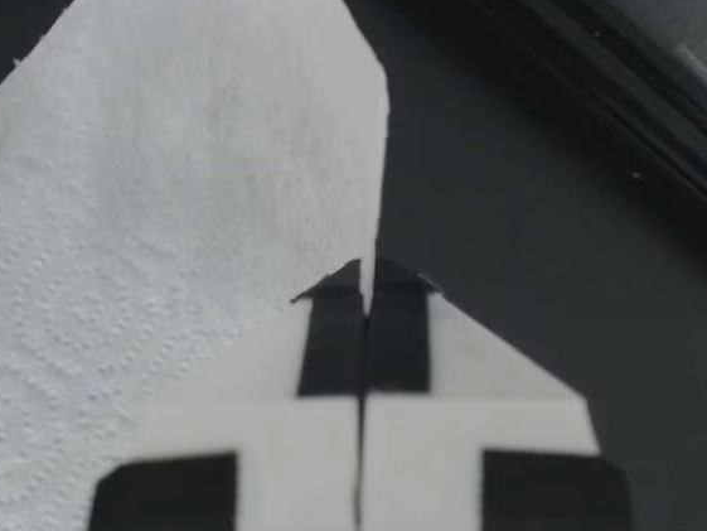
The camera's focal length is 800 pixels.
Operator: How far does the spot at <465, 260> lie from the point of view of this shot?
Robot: 235 millimetres
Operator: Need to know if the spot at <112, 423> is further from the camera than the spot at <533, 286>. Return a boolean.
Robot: False
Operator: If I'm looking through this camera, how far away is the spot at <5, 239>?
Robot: 187 millimetres
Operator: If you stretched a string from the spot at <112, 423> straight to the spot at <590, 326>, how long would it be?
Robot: 142 millimetres
